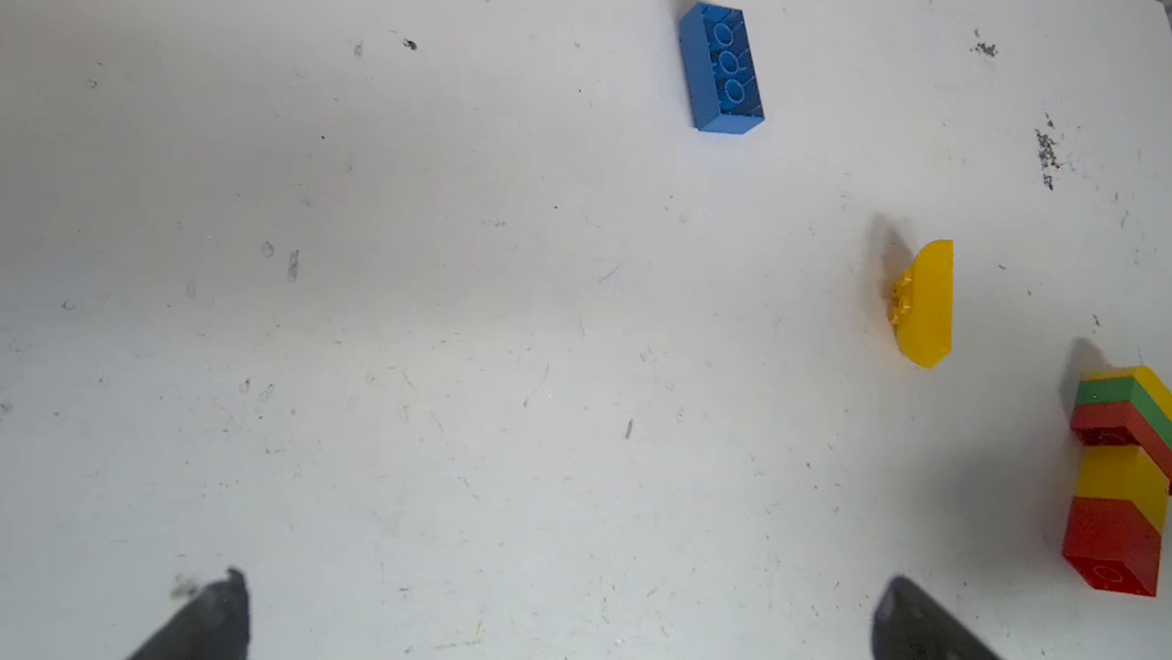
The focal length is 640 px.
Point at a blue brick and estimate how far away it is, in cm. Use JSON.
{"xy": [716, 43], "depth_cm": 35.0}
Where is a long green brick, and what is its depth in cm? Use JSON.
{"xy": [1102, 391], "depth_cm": 42.7}
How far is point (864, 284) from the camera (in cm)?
37.9
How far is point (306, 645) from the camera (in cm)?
21.9
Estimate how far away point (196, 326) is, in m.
0.229
